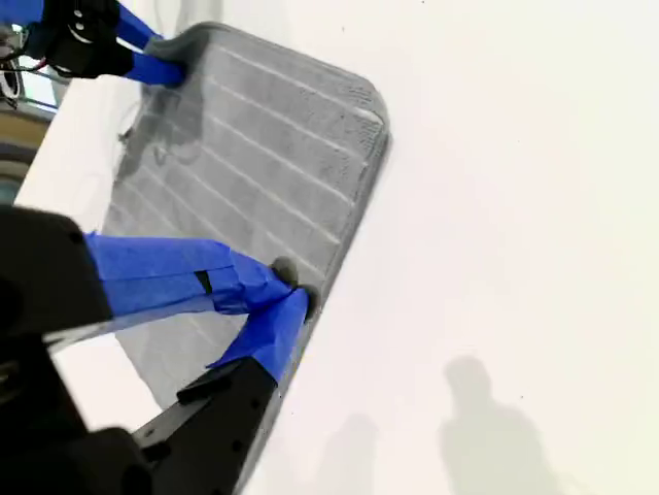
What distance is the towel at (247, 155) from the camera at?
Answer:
355 mm
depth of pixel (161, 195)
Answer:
433 mm
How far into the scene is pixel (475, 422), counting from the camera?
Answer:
221 mm
